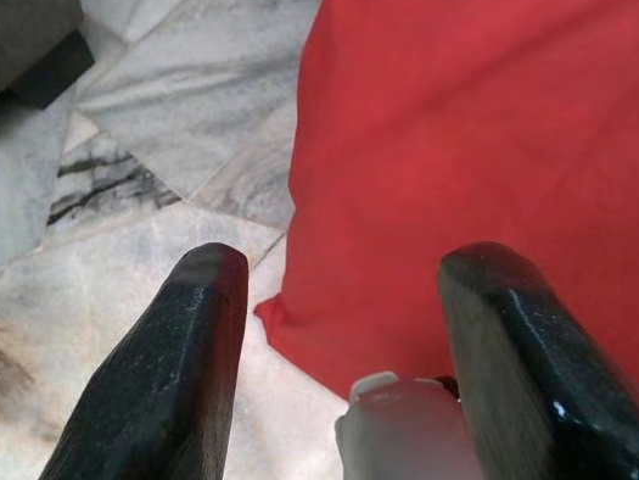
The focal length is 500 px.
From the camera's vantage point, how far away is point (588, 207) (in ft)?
0.82

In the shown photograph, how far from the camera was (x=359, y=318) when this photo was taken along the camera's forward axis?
16.13 inches

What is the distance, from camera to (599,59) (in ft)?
0.72

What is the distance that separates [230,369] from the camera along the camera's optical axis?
0.277 ft

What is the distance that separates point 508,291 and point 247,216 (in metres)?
0.58

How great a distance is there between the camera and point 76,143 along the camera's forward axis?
2.393 feet

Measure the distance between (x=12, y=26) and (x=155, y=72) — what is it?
0.19 metres

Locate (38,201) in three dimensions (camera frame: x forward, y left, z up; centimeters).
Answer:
(70.1, 40.8, 5.5)

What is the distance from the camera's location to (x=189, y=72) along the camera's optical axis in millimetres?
747

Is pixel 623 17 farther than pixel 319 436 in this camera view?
No

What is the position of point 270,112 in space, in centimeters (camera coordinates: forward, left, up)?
(69.9, 7.0, 18.1)

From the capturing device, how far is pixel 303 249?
0.43 meters

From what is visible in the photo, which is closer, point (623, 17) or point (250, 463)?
point (623, 17)

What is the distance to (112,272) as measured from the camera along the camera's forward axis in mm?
646

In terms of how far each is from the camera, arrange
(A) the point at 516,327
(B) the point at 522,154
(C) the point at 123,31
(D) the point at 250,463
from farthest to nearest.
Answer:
(C) the point at 123,31 > (D) the point at 250,463 > (B) the point at 522,154 > (A) the point at 516,327

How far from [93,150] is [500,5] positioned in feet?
2.11

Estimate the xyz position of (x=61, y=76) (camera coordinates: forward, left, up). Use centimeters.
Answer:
(74.6, 39.9, 25.3)

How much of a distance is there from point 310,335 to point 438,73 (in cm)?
29.8

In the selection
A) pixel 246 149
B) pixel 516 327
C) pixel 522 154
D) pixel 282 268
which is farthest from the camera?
pixel 246 149

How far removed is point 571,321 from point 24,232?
2.514 ft

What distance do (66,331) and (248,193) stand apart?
29.7cm

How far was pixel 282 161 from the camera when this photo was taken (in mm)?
668

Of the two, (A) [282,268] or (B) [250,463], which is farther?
(A) [282,268]
